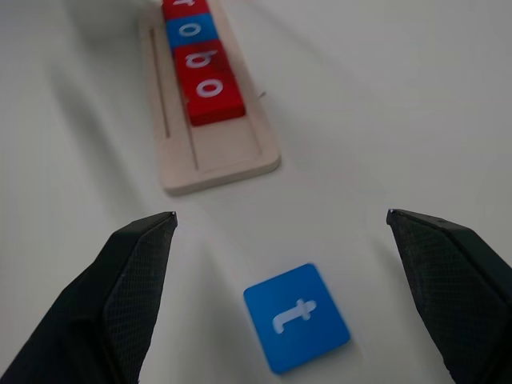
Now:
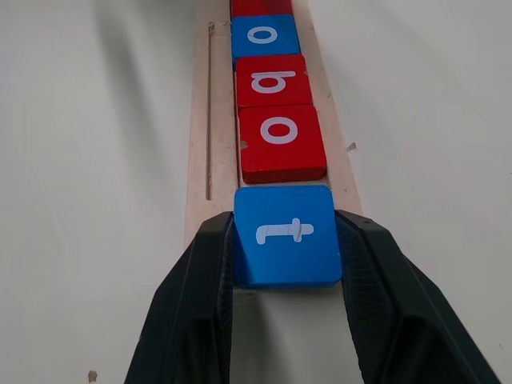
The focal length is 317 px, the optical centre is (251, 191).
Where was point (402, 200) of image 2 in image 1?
[289, 139]
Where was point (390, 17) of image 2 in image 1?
[271, 19]
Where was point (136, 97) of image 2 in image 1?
[89, 104]
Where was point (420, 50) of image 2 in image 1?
[294, 40]
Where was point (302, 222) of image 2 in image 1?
moved
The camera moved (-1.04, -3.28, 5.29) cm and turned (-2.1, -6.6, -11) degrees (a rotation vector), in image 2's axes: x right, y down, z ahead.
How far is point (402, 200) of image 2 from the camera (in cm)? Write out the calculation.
In image 1: (289, 139)
Lens distortion: small
Corrected for the turn = (289, 139) rotated by (2.1, 6.6, 11) degrees = (338, 138)
Disparity in x = 338 - 402 = -64 px
Pixels from centre = 338 - 251 = 87 px
Depth = (focal length * move right - pixels from centre * move ahead) / disparity = (317 * (-1.04) - 87 * 5.29) / (-64) = (-329.68 - 460.23) / (-64) = -789.91 / (-64) = 12.3 cm
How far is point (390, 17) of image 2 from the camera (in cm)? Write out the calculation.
In image 1: (271, 19)
Lens distortion: small
Corrected for the turn = (271, 19) rotated by (2.1, 6.6, 11) degrees = (344, 11)
Disparity in x = 344 - 390 = -46 px
Pixels from centre = 344 - 251 = 93 px
Depth = (focal length * move right - pixels from centre * move ahead) / disparity = (317 * (-1.04) - 93 * 5.29) / (-46) = (-329.68 - 491.97) / (-46) = -821.65 / (-46) = 17.9 cm
